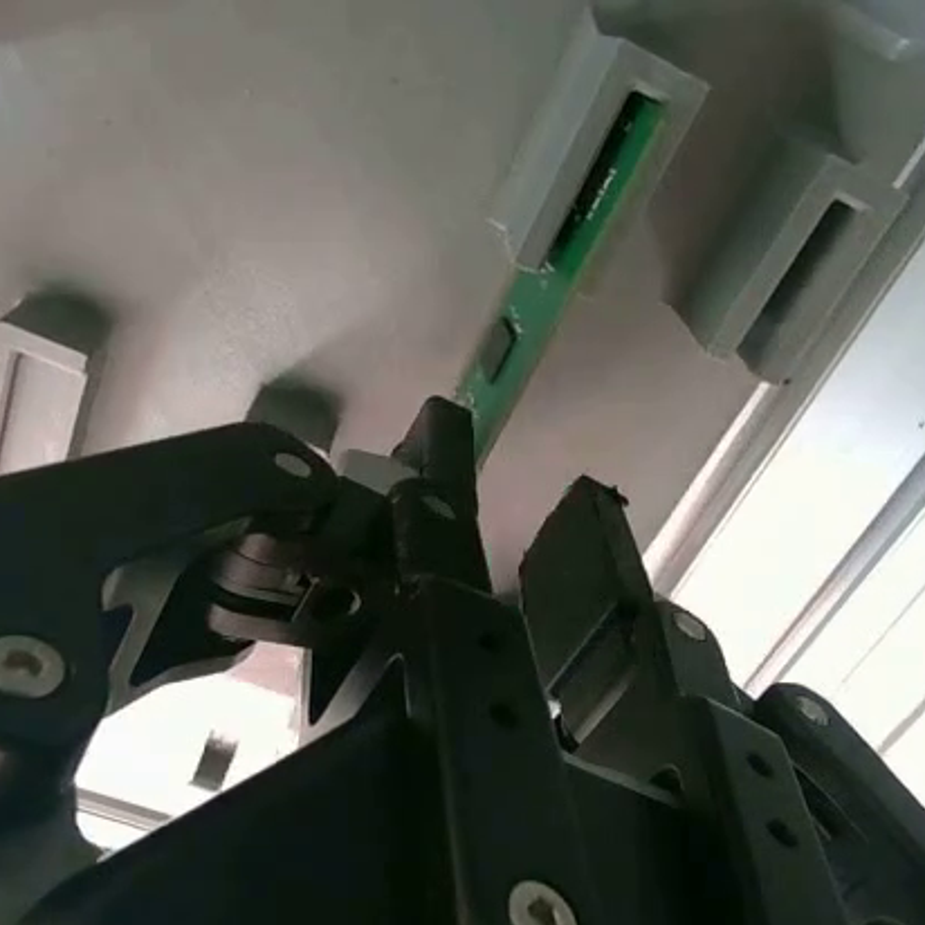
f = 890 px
width of the grey plastic holder block located at 793,252 in scene (m) ... 0.023
depth at the grey plastic holder block located at 793,252 (m) ... 0.141
